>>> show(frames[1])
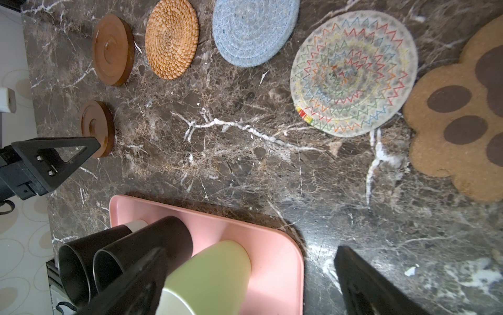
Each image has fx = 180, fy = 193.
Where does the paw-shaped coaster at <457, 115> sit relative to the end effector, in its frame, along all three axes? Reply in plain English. You'd move 16.6 cm right, 5.2 cm up and 7.5 cm forward.
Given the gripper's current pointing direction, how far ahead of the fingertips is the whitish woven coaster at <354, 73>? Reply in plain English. Around 11.8 cm to go.
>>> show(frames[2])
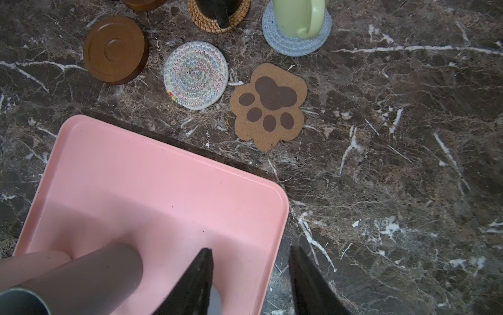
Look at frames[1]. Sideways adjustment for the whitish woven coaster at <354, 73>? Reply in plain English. Probably 9.9 cm right.
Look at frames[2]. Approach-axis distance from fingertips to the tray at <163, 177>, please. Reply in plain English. 17.1 cm from the fingertips.
